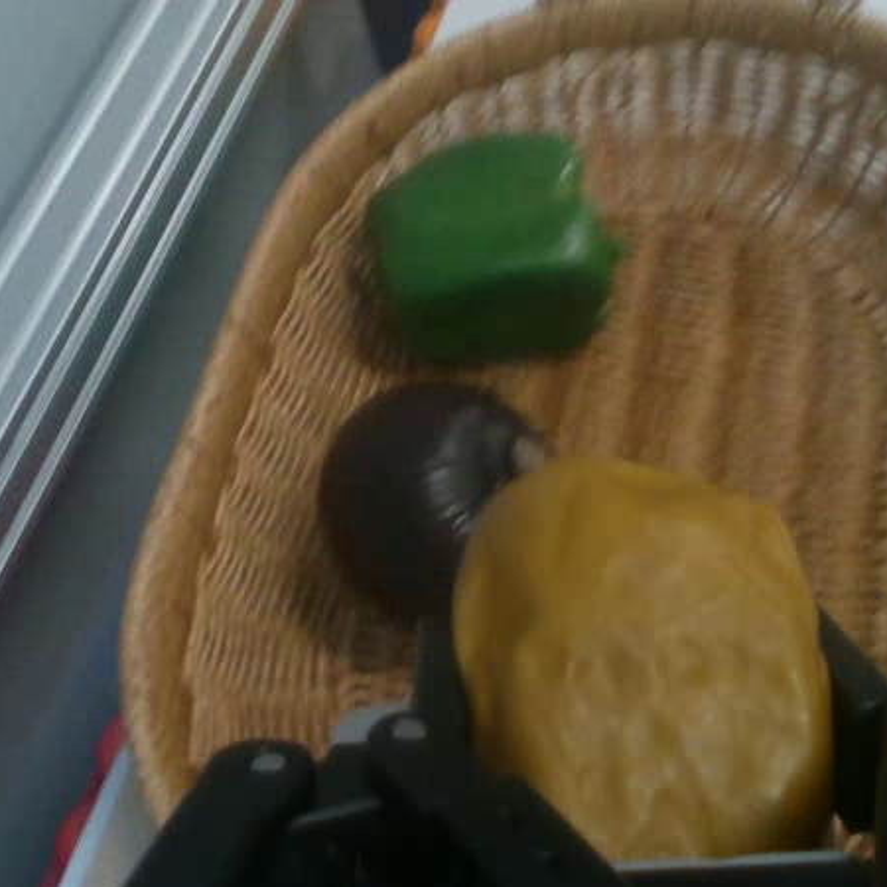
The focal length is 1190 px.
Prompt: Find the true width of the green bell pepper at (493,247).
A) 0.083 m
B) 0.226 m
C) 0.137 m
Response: A) 0.083 m

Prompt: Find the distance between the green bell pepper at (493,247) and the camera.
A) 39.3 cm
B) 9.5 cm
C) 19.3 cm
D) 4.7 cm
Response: A) 39.3 cm

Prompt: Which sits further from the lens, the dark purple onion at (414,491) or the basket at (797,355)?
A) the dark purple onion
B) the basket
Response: B) the basket

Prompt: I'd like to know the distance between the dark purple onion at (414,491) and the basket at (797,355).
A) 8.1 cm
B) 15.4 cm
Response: B) 15.4 cm

